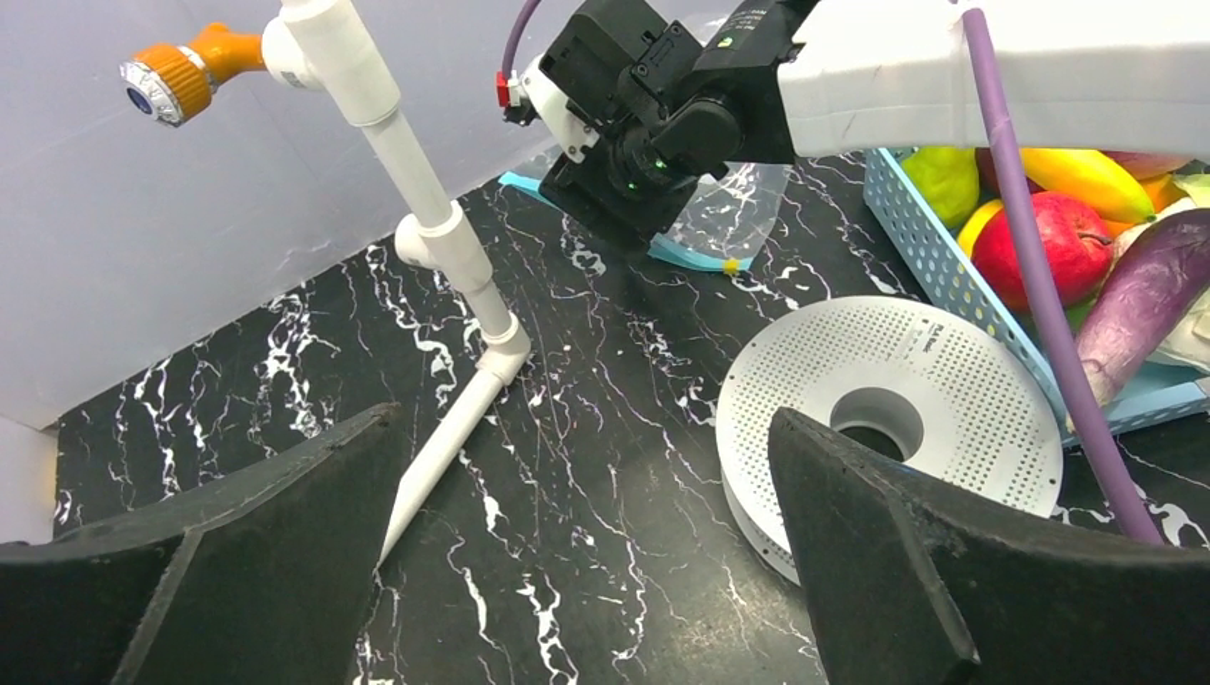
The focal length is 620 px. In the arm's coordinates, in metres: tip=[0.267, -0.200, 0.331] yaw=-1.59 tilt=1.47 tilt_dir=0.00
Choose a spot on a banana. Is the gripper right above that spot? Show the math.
Banana: at (1082, 174)
Spot straight below the gripper: (690, 637)
Gap right in the image ≈ 0.295 m
Gap up in the image ≈ 0.259 m
Image right, in the arm's axes = (cos(yaw), sin(yaw)) = (cos(-1.59), sin(-1.59)) = (-0.019, -1.000)
Image up, in the arm's axes = (-sin(yaw), cos(yaw)) = (1.000, -0.019)
Move = gap right × image right + gap up × image up = 0.295 × (-0.019, -1.000) + 0.259 × (1.000, -0.019) = (0.253, -0.300) m
Target = tip + move = (0.267, -0.200) + (0.253, -0.300) = (0.520, -0.500) m
Length of the move = √(0.253² + (-0.300)²) = 0.392 m
Lined up (within 0.02 m)? 0.392 ≥ 0.02, so no
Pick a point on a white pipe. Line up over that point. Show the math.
White pipe: at (485, 386)
Spot straight below the gripper: (690, 637)
Gap right in the image ≈ -0.152 m
Gap up in the image ≈ 0.195 m
Image right, in the arm's axes = (cos(yaw), sin(yaw)) = (cos(-1.59), sin(-1.59)) = (-0.019, -1.000)
Image up, in the arm's axes = (-sin(yaw), cos(yaw)) = (1.000, -0.019)
Move = gap right × image right + gap up × image up = -0.152 × (-0.019, -1.000) + 0.195 × (1.000, -0.019) = (0.198, 0.148) m
Target = tip + move = (0.267, -0.200) + (0.198, 0.148) = (0.465, -0.052) m
Length of the move = √(0.198² + 0.148²) = 0.247 m
Lined up already (within 0.02 m)? 0.247 ≥ 0.02, so no
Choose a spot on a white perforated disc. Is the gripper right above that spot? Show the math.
White perforated disc: at (875, 363)
Spot straight below the gripper: (690, 637)
Gap right in the image ≈ 0.140 m
Gap up in the image ≈ 0.151 m
Image right, in the arm's axes = (cos(yaw), sin(yaw)) = (cos(-1.59), sin(-1.59)) = (-0.019, -1.000)
Image up, in the arm's axes = (-sin(yaw), cos(yaw)) = (1.000, -0.019)
Move = gap right × image right + gap up × image up = 0.140 × (-0.019, -1.000) + 0.151 × (1.000, -0.019) = (0.148, -0.143) m
Target = tip + move = (0.267, -0.200) + (0.148, -0.143) = (0.415, -0.343) m
Length of the move = √(0.148² + (-0.143)²) = 0.206 m
Lined up (within 0.02 m)? 0.206 ≥ 0.02, so no
